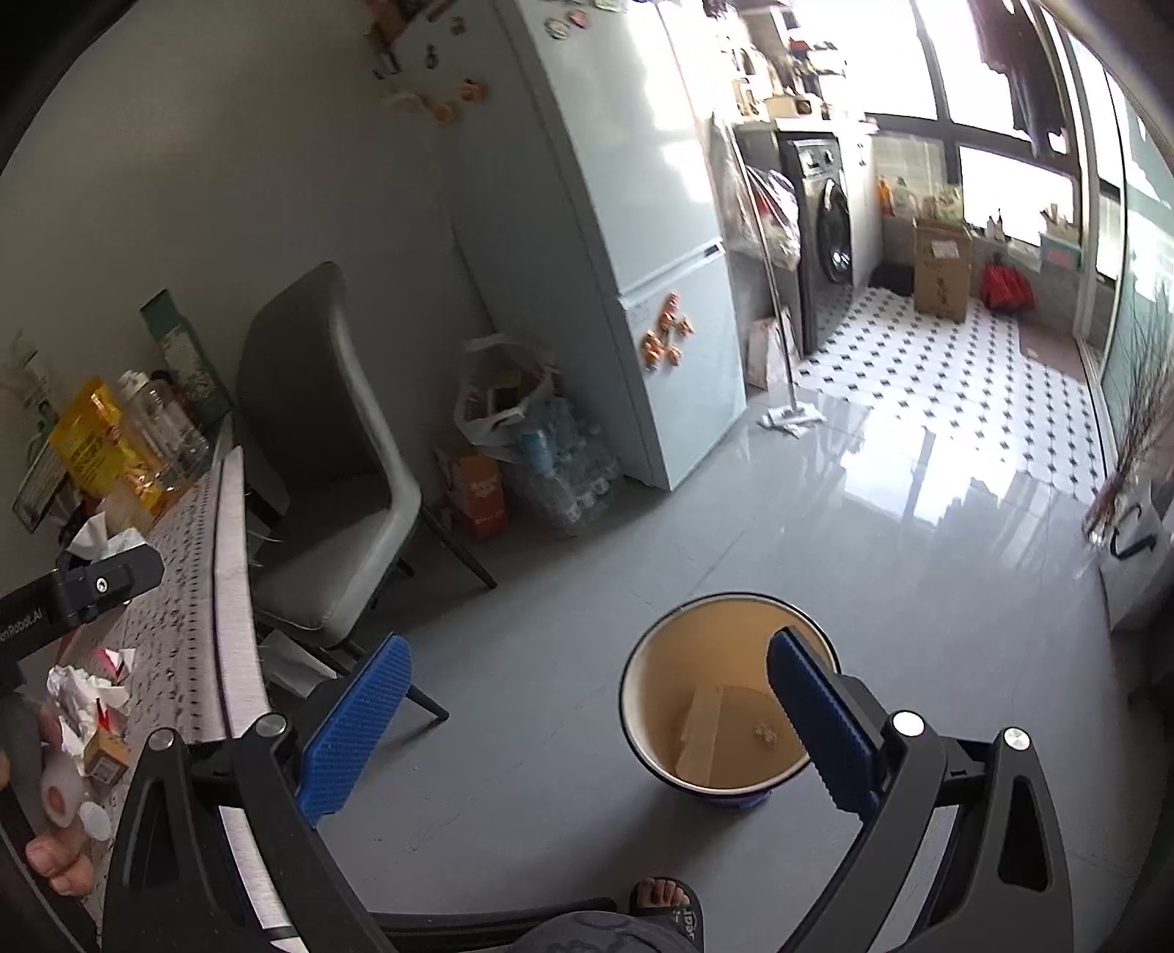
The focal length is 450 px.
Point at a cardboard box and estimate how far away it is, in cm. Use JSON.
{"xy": [470, 474], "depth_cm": 119.4}
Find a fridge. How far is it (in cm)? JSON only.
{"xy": [569, 160], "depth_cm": 66.0}
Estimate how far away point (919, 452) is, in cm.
107.0
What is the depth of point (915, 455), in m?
1.069
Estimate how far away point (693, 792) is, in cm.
36.9
